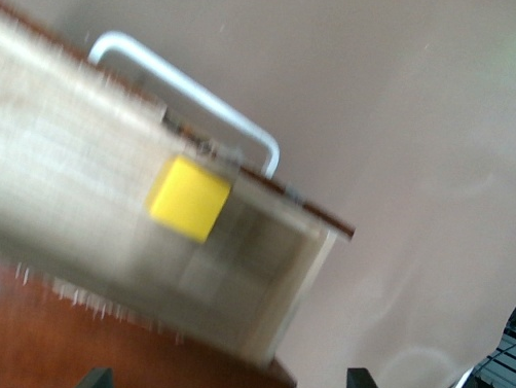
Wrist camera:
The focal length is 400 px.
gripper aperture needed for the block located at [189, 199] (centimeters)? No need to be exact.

6 centimeters

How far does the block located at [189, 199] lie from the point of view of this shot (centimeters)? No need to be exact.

33 centimeters

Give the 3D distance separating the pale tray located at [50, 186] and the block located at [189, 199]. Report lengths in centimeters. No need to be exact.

13 centimeters

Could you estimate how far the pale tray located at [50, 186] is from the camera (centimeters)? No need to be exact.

35 centimeters

